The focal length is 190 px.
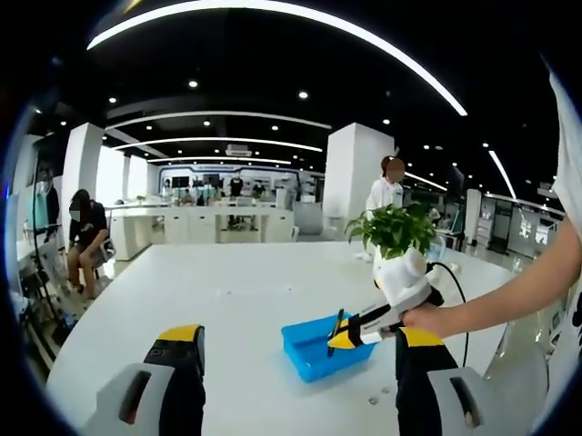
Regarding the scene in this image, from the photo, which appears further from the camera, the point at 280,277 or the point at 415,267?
the point at 280,277

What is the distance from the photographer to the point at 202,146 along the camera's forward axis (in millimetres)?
4412

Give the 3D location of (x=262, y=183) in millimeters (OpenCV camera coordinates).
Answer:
(-1101, -1465, 5105)

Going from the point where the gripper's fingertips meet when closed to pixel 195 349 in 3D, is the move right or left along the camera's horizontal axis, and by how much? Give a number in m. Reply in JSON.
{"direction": "left", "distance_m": 0.053}

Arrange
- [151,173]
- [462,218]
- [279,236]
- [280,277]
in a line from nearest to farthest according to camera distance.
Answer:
[280,277] < [462,218] < [279,236] < [151,173]

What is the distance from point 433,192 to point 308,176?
13.091 feet

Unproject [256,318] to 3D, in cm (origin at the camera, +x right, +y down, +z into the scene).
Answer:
(-11.5, 20.9, 45.0)

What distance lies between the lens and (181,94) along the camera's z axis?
1.866m

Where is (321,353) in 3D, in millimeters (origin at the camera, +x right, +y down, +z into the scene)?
(40, 244, 345)

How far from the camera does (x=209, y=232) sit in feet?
7.664

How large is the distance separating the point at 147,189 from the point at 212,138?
2954 mm

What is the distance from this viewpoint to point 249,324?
0.423 metres

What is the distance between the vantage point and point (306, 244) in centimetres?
116.4

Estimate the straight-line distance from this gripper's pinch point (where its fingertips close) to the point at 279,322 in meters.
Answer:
0.373

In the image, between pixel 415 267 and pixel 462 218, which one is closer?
pixel 415 267

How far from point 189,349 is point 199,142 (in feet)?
18.008

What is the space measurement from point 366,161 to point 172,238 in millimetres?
3218

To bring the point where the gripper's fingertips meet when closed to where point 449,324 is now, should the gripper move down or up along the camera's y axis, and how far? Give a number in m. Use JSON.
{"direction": "down", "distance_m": 0.067}

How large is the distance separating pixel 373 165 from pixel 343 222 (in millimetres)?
1148

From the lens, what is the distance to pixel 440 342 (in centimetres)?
7.0

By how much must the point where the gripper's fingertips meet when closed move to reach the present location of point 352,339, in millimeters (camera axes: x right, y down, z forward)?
(74, 99, 143)

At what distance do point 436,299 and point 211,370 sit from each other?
0.411 meters

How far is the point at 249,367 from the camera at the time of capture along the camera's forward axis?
0.959 ft

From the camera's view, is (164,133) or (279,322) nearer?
(279,322)

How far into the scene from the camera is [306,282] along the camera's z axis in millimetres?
688

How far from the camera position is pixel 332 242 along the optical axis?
1273 millimetres

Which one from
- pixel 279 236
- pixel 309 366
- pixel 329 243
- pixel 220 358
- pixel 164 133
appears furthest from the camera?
pixel 164 133
